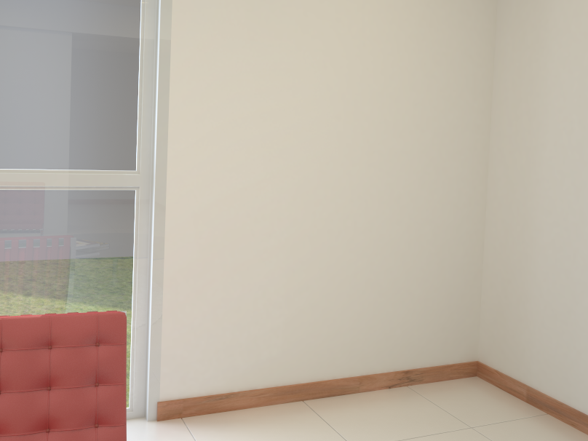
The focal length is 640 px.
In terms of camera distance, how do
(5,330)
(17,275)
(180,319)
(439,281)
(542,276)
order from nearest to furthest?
(5,330)
(17,275)
(180,319)
(542,276)
(439,281)

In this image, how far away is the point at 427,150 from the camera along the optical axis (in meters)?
3.87

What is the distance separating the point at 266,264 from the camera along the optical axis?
3.52 meters

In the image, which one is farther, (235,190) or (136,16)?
(235,190)

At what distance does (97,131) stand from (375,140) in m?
1.56

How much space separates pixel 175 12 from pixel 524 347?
273 centimetres

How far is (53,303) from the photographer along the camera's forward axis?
10.3 ft

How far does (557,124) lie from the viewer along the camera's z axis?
3.58m

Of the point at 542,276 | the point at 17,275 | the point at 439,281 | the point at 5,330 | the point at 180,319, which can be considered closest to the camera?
the point at 5,330

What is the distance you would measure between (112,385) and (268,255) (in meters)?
1.34

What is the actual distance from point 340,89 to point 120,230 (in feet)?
4.64

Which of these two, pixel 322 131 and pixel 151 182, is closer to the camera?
pixel 151 182

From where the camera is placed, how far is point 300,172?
353 cm

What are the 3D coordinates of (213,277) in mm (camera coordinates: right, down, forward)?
(-422, 298, 3404)

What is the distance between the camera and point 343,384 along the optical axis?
12.5 ft

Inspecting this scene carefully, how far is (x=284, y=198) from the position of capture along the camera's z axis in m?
3.51

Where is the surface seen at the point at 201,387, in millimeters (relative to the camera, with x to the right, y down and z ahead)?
(-489, 874, 3462)

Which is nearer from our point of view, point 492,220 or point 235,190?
point 235,190

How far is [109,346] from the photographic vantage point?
236 centimetres

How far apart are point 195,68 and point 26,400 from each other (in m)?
1.74

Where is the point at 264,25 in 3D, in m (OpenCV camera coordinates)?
(-0.15, -1.03, 3.33)

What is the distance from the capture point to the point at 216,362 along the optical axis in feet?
11.4

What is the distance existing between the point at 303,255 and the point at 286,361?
0.59 meters
